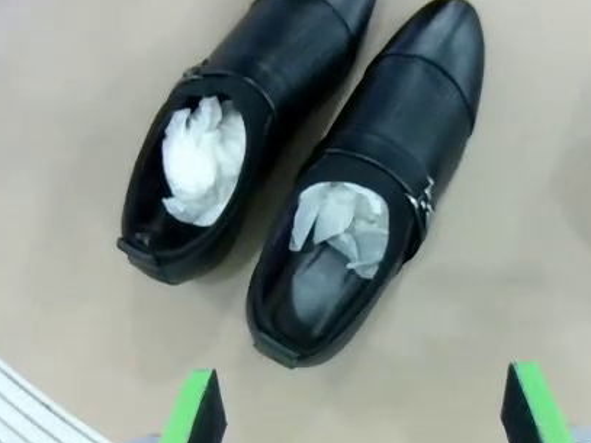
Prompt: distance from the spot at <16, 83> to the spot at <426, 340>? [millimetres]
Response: About 397mm, straight-line.

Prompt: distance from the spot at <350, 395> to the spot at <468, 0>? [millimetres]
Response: About 312mm, straight-line.

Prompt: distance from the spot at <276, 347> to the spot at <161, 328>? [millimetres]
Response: About 133mm, straight-line.

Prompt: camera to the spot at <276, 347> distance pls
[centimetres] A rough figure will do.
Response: I'd say 28cm.

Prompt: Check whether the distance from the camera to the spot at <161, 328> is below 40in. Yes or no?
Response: Yes

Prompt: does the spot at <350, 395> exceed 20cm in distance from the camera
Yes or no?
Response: Yes

